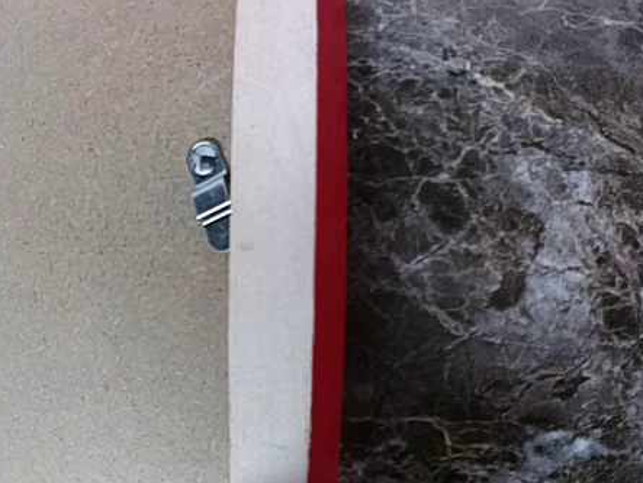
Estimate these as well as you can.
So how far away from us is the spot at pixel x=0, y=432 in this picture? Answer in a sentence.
The spot at pixel x=0, y=432 lies at roughly 11.9 centimetres from the camera.

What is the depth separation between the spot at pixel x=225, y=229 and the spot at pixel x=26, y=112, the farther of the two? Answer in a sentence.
The camera's distance to the spot at pixel x=26, y=112 is greater than its distance to the spot at pixel x=225, y=229 by 2.1 centimetres.

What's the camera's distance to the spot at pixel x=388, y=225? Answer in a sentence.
The camera sees the spot at pixel x=388, y=225 at a depth of 9.7 centimetres.

